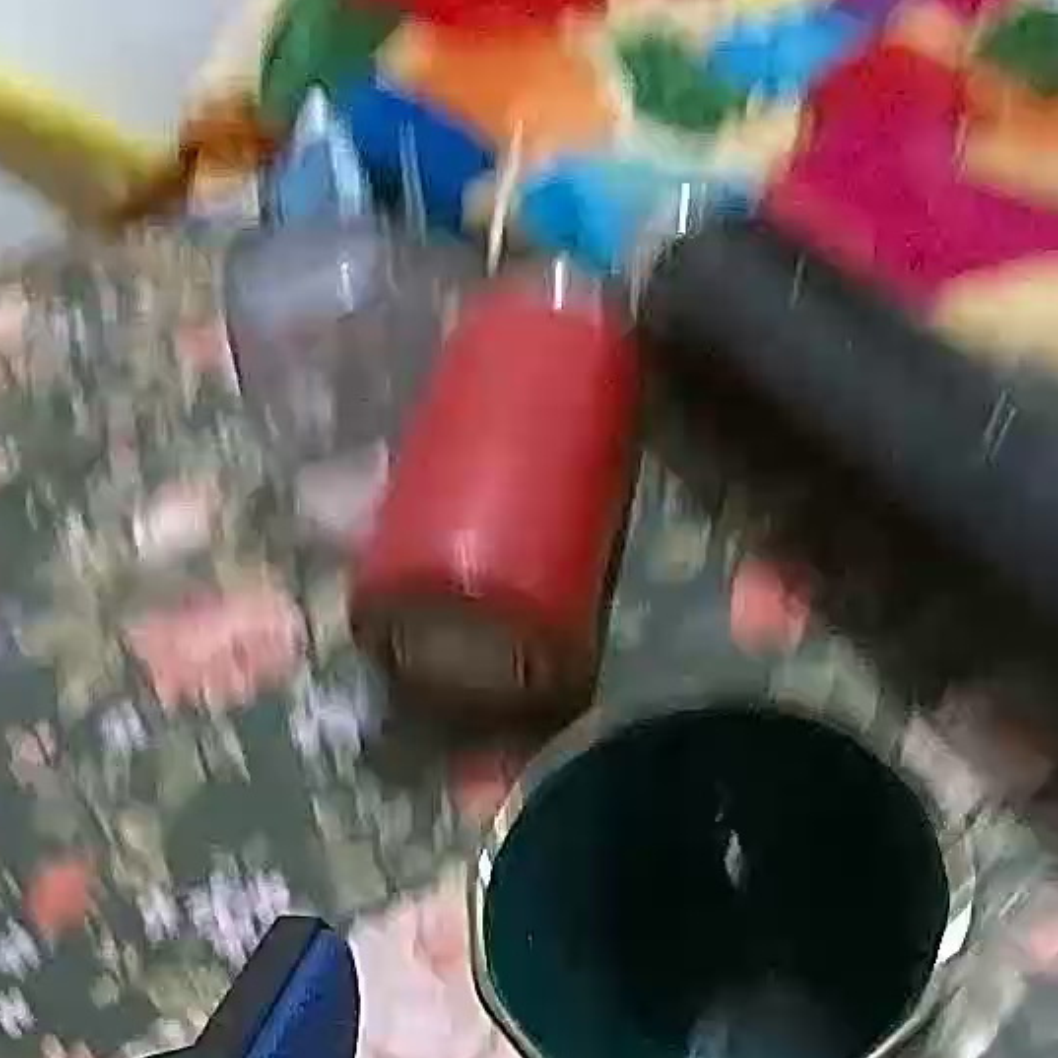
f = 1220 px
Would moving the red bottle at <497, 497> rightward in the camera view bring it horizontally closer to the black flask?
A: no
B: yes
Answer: B
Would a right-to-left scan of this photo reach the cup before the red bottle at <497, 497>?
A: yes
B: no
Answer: A
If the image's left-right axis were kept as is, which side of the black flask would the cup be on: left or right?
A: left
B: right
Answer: A
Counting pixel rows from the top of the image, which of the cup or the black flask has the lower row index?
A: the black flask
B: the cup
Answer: A
